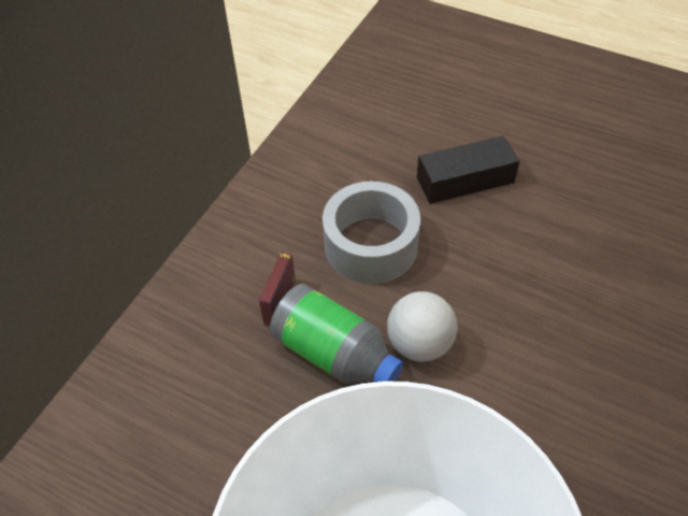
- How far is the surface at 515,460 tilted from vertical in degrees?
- 12°.
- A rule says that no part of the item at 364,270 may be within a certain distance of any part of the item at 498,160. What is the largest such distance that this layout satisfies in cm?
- 3.8 cm.
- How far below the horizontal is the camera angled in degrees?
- 53°.
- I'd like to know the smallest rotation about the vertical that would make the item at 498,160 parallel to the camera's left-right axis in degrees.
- 17°.
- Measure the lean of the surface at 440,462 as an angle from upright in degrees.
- 14°.
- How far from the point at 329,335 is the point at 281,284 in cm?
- 8.9 cm.
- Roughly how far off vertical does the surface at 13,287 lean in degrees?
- 0°.
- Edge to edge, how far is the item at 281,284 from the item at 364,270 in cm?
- 4.2 cm.
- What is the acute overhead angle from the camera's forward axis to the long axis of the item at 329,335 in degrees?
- 52°.
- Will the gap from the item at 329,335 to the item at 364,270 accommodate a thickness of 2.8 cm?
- Yes.
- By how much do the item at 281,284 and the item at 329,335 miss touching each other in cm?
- 1.3 cm.
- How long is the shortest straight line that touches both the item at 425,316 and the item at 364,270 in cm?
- 4.9 cm.
